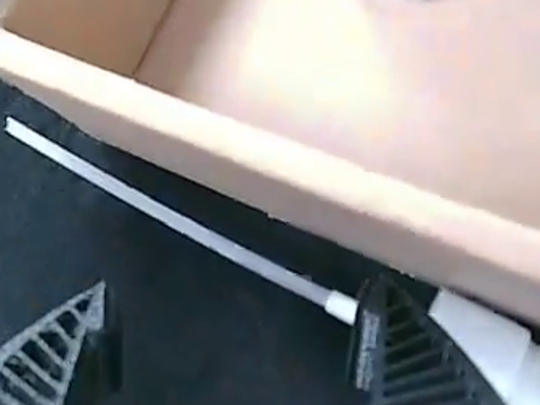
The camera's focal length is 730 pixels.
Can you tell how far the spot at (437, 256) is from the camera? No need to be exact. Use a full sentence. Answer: The spot at (437, 256) appears at a camera distance of 125mm.
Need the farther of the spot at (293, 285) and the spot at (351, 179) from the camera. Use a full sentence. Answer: When the spot at (293, 285) and the spot at (351, 179) are compared by camera distance, the farther is the spot at (293, 285).
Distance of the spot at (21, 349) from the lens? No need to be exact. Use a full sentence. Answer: The spot at (21, 349) lies at roughly 110mm from the camera.
